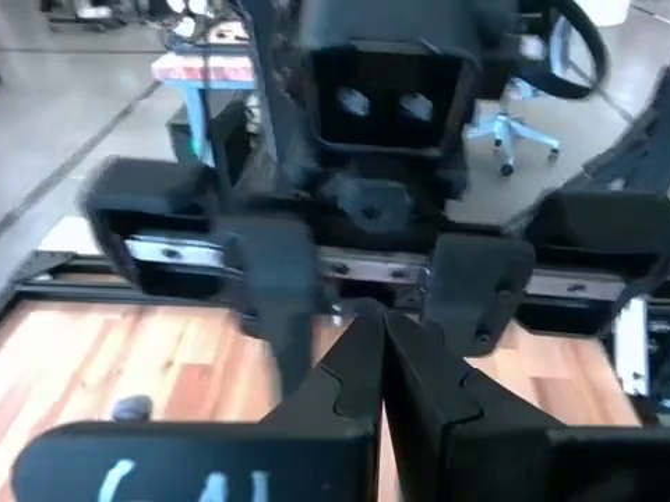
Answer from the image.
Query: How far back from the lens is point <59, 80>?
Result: 367.7 centimeters.
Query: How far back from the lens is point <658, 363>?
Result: 57.7 centimeters.
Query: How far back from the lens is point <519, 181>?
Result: 228.3 centimeters.
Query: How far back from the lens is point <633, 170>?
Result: 43.0 centimeters.
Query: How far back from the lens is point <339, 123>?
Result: 13.0 centimeters.
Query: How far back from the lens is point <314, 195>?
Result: 14.7 centimeters.
